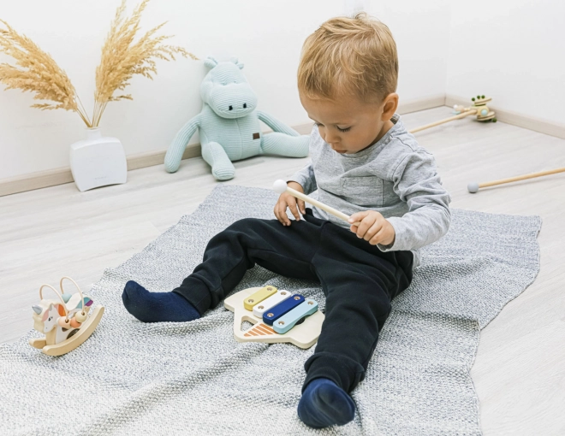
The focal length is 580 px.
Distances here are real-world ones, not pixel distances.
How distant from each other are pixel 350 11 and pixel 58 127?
3.29 feet

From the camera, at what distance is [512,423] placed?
2.57 ft

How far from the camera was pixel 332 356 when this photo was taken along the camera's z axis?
804mm

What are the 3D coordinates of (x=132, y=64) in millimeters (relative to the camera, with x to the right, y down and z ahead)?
(-409, -419, 1575)

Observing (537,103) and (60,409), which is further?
(537,103)

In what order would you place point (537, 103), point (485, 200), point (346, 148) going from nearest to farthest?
1. point (346, 148)
2. point (485, 200)
3. point (537, 103)

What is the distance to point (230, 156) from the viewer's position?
1.79 m

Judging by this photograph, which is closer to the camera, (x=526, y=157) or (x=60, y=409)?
(x=60, y=409)

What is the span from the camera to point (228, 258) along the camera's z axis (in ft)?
3.51

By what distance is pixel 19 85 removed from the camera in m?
1.46

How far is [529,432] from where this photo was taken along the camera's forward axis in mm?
767

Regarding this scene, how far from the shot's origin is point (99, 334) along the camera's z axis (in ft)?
3.25

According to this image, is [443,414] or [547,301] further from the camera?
[547,301]

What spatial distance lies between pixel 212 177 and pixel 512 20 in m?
1.14

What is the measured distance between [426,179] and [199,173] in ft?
3.11

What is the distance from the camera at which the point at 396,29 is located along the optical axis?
6.91 feet

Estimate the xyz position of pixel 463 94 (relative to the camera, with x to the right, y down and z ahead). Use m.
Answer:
(0.70, -0.48, 2.24)

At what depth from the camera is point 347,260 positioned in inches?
39.1

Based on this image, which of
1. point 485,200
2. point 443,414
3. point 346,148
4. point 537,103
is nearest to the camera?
point 443,414

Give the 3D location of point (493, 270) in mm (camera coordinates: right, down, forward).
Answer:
(419, 105, 1147)

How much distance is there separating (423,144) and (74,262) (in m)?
1.18

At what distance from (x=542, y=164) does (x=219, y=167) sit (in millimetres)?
935

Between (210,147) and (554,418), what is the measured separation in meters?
1.22
